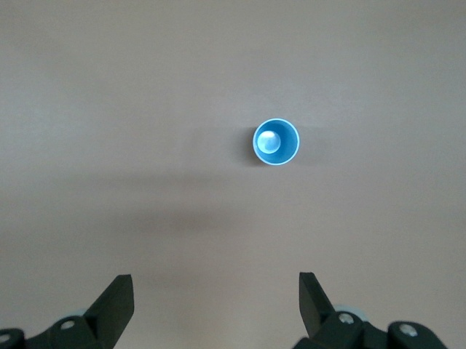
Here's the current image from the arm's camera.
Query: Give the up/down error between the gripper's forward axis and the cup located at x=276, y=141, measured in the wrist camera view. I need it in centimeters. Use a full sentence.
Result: Measured in the wrist cam image, the cup located at x=276, y=141's vertical distance from the end effector's aim line is 8.1 centimeters up.
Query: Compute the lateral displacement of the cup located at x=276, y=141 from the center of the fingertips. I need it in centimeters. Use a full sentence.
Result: Taken left-right from the claw, the cup located at x=276, y=141 is located 9.9 centimeters right.
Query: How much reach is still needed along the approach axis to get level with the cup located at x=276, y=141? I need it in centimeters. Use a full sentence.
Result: Depth-wise, along the approach, the cup located at x=276, y=141 lies in front of the fingers by 42.2 centimeters.
